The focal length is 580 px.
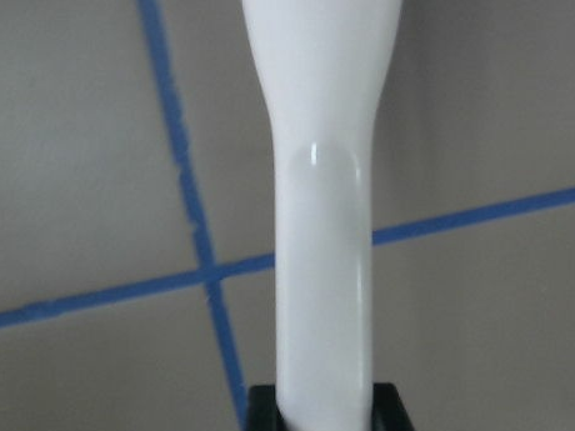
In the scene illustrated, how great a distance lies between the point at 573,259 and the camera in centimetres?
35.2

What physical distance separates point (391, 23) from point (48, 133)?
7.99 inches

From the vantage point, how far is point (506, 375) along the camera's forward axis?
1.264 feet

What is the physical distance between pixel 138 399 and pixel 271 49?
0.930 ft

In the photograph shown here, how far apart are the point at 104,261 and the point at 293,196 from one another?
20.7 centimetres

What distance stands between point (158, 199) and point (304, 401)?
18.7cm

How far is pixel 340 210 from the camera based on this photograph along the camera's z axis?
140mm

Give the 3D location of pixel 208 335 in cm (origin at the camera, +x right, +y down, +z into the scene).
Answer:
(-4.7, 7.1, 34.4)

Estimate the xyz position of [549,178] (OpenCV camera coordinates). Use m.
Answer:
(0.149, -0.021, 0.330)

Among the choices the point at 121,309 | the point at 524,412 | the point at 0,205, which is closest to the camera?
the point at 0,205

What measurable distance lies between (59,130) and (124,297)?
0.330 feet

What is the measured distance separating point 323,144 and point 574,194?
0.831 ft

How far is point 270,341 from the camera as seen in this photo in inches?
13.78

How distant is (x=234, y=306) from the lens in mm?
337

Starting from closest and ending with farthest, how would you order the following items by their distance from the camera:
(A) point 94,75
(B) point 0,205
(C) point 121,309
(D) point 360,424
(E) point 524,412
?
(D) point 360,424 → (A) point 94,75 → (B) point 0,205 → (C) point 121,309 → (E) point 524,412

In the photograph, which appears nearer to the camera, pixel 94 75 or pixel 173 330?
pixel 94 75

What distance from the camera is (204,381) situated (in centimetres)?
35.9

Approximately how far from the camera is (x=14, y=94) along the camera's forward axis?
0.899 feet

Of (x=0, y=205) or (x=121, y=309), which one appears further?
(x=121, y=309)

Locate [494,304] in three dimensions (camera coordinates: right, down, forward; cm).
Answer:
(12.8, 5.5, 35.9)

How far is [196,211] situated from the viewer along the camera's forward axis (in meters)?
0.310

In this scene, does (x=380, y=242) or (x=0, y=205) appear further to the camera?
(x=380, y=242)

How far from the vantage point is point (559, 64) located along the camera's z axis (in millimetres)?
302
